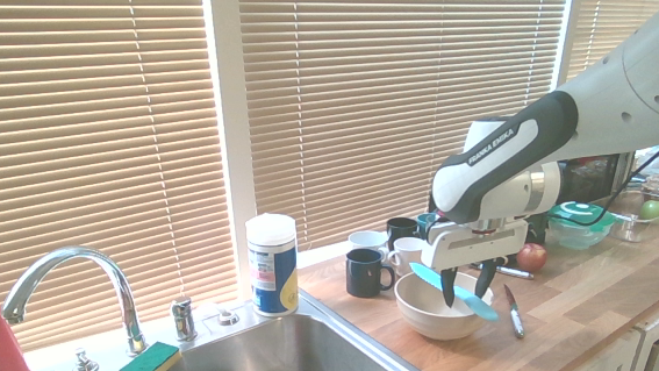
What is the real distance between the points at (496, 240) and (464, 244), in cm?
6.6
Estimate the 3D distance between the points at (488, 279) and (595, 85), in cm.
47.0
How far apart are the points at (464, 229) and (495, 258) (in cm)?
11.5
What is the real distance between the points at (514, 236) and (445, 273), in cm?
14.0
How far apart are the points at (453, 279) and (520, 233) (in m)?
0.142
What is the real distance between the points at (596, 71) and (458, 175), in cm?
19.7
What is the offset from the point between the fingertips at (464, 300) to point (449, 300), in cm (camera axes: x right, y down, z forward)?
-3.9, -0.3, -2.8
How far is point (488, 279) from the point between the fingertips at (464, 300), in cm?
6.0
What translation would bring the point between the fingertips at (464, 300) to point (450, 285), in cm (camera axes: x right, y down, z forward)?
-4.3, -3.2, -4.5
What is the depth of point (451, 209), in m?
0.649
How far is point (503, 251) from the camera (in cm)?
83.8
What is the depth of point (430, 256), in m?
0.792
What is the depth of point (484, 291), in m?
0.882
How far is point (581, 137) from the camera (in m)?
0.476
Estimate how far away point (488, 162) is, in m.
0.574
